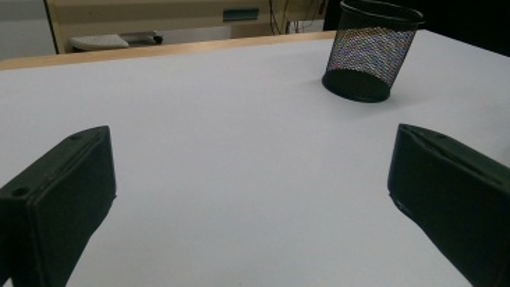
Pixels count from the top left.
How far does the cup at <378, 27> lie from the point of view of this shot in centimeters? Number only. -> 31.0
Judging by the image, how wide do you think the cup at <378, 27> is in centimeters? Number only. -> 7.6
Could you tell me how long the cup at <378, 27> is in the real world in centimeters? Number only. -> 12.2
